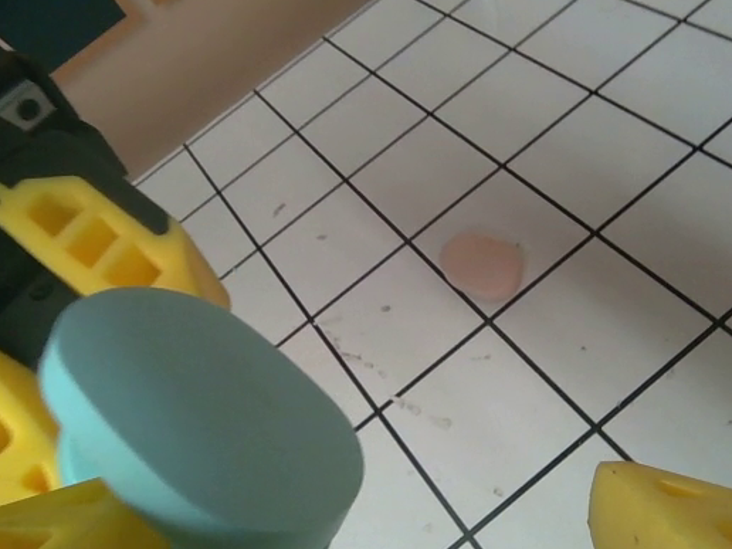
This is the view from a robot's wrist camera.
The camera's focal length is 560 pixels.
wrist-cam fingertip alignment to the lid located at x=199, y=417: Left: 0.028 m / up: 0.017 m
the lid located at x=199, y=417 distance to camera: 0.085 m
